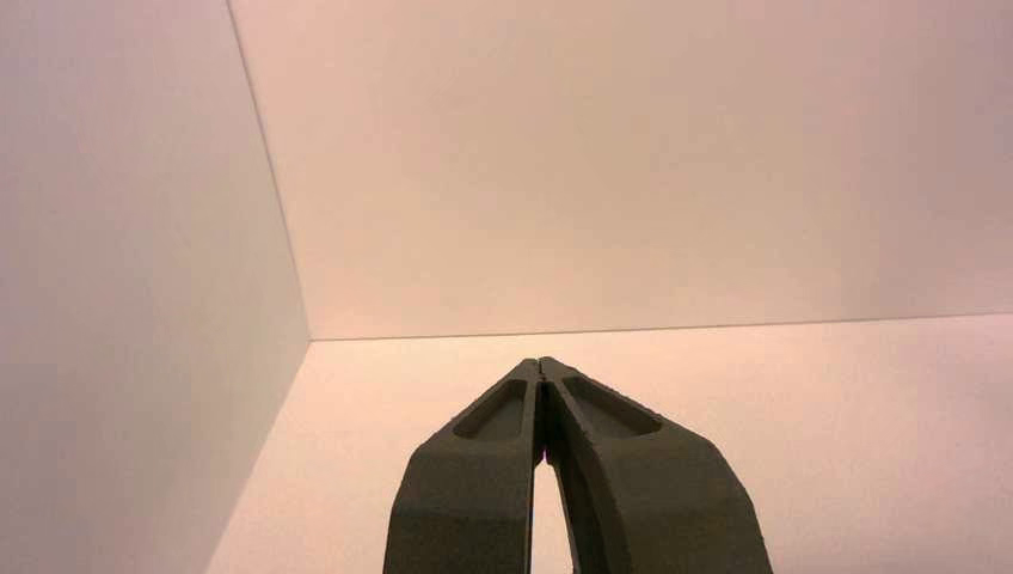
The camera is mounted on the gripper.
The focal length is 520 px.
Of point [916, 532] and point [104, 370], point [916, 532] is lower.
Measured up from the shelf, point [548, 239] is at 14.8 cm.
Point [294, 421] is 0.0 cm above the shelf.
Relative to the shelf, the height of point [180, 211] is 28.8 cm.
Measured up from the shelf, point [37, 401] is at 25.4 cm.
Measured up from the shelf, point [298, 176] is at 24.3 cm.
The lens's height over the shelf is 47.5 cm.
